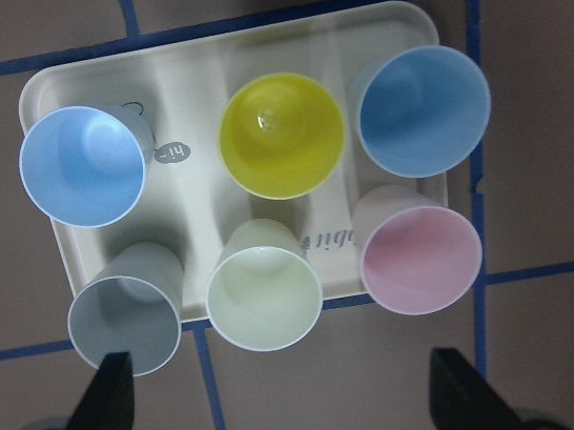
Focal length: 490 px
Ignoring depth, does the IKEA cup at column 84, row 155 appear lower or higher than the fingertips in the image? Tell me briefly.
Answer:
In the image, the IKEA cup at column 84, row 155 appears higher than the fingertips.
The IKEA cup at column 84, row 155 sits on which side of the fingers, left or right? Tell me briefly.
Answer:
Should be left.
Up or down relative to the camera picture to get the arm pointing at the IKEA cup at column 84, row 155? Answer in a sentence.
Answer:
Shift up, then it points at the IKEA cup at column 84, row 155.
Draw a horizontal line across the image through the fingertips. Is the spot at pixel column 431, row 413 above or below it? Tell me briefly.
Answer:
In the image, the spot at pixel column 431, row 413 is below the fingertips.
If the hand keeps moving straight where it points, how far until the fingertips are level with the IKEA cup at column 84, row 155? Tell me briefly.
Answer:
Roughly 21.1cm ahead of the tips.
